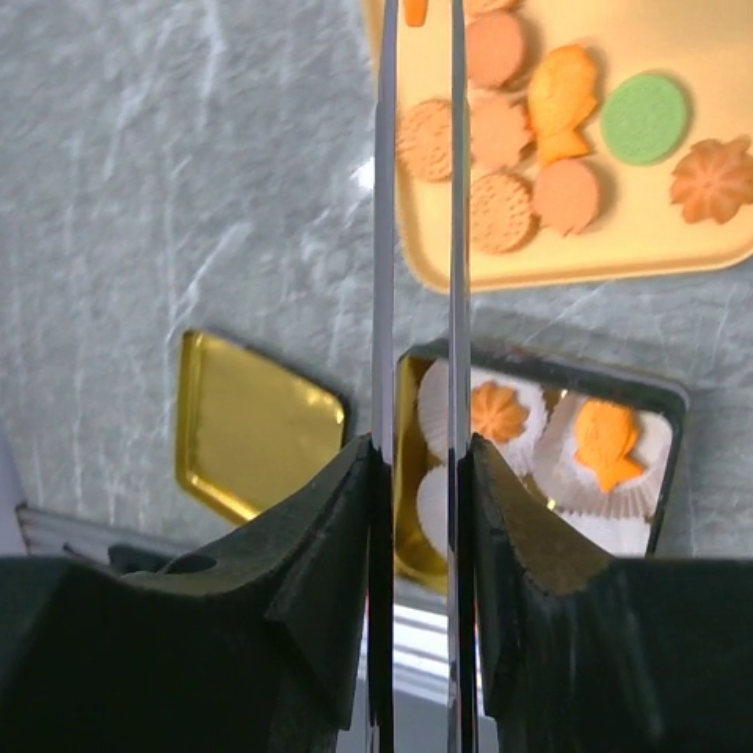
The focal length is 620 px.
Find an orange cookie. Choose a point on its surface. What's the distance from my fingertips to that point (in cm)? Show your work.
Where the fingertips would meet: at (422, 449), depth ≈ 14.9 cm
Orange cookie: at (424, 129), depth ≈ 37.6 cm
Forward = object depth - fingertip depth = 37.6 - 14.9 = 22.7 cm
Right of the fingertips ≈ -0.7 cm
Down from the fingertips ≈ -16.7 cm
Distance = √(forward² + right² + down²) = √(22.7² + (-0.7)² + (-16.7)²) = 28.2 cm
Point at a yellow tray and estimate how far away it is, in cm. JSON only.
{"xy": [720, 46], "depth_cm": 30.2}
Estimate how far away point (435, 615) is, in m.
0.504
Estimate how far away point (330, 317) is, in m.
0.468
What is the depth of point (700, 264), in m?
0.331
